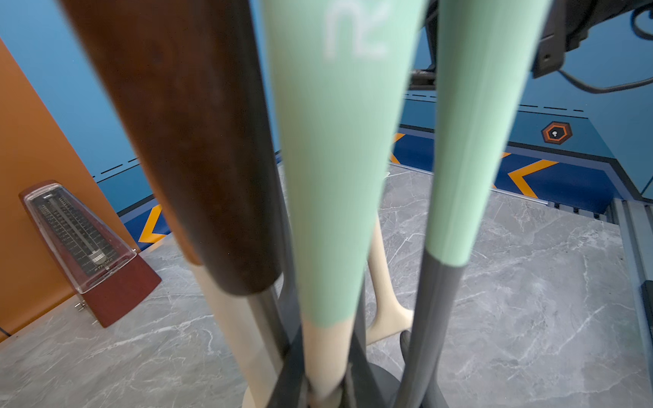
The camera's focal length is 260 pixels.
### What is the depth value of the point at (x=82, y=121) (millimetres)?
408 millimeters.

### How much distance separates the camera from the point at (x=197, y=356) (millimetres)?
351 millimeters.

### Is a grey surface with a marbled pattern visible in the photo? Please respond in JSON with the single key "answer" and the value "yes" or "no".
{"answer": "yes"}

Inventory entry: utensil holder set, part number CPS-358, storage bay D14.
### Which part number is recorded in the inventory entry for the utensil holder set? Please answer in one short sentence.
The recorded part number is CPS-358.

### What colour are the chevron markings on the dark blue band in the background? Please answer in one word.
Yellow

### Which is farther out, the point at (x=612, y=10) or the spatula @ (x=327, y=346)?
The point at (x=612, y=10).

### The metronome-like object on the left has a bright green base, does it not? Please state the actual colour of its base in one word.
Red

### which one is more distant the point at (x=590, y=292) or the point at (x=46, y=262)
The point at (x=46, y=262).

